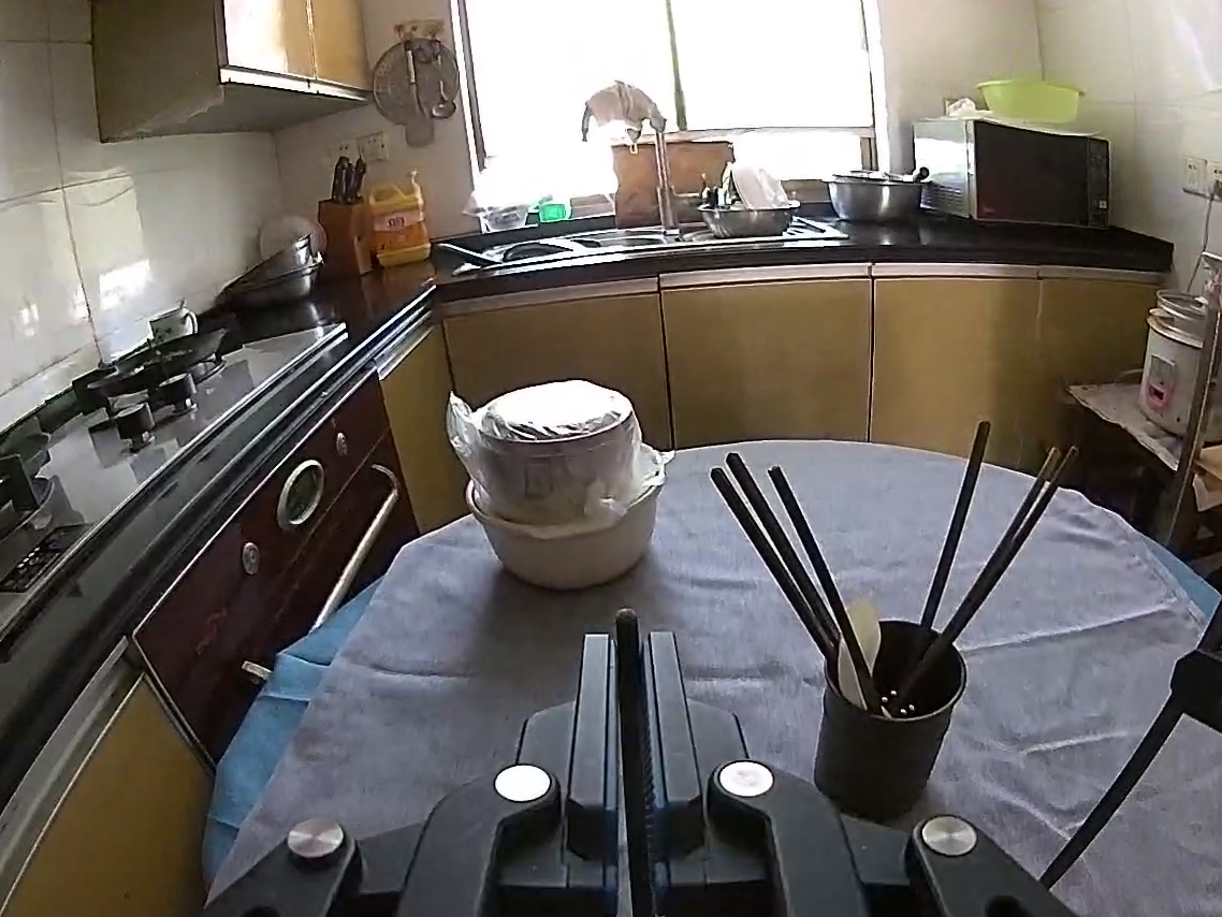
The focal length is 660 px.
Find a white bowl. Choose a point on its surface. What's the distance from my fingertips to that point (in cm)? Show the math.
Where the fingertips would meet: at (615, 656), depth ≈ 13.1 cm
White bowl: at (591, 553), depth ≈ 56.1 cm
Forward = object depth - fingertip depth = 56.1 - 13.1 = 43.0 cm
Right of the fingertips ≈ -2.2 cm
Down from the fingertips ≈ 2.4 cm
Distance = √(forward² + right² + down²) = √(43.0² + (-2.2)² + 2.4²) = 43.1 cm
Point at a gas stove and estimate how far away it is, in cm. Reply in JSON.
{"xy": [143, 422], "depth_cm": 56.4}
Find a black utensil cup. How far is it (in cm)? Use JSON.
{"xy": [871, 761], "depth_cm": 32.1}
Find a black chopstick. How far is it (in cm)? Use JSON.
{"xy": [978, 447], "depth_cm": 33.7}
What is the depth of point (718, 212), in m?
1.401
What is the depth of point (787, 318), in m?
1.232
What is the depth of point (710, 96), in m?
1.582
